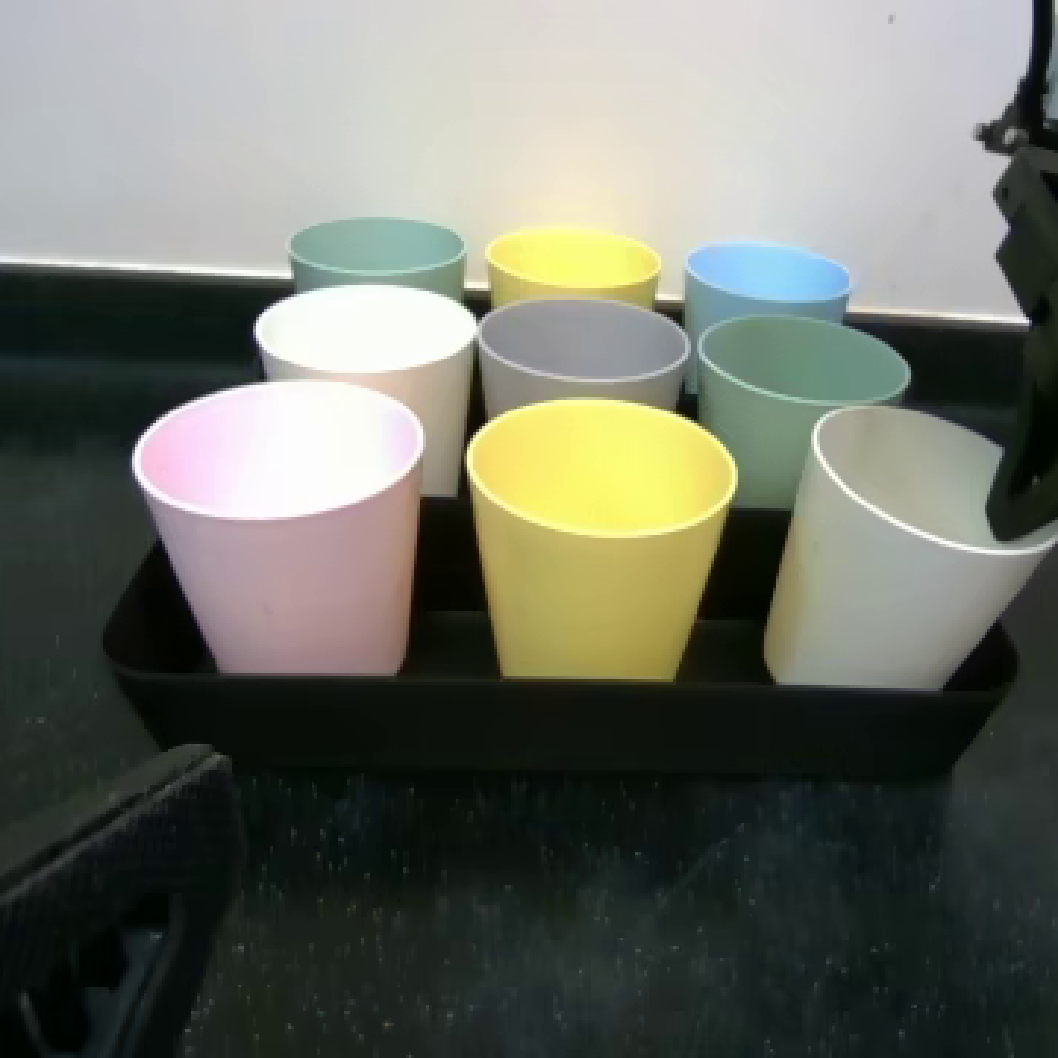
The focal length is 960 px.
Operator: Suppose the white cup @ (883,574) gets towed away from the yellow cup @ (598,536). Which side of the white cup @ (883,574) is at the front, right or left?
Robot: right
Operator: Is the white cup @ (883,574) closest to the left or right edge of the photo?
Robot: right
